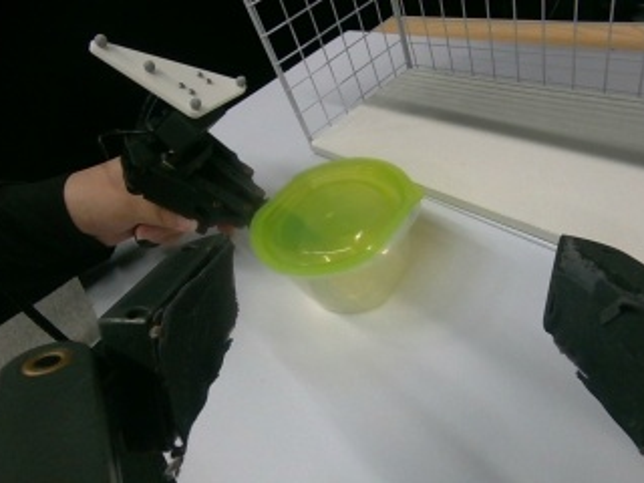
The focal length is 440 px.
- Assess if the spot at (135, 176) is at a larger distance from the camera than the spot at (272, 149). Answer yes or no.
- No
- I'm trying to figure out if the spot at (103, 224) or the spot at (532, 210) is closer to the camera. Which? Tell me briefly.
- Going with the spot at (532, 210).
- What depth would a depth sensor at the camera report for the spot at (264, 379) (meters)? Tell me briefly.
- Depth: 0.278 m.
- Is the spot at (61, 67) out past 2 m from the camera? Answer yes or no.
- No
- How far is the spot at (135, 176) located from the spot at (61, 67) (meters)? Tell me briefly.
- About 0.896 m apart.
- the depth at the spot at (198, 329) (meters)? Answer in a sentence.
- The depth is 0.077 m.
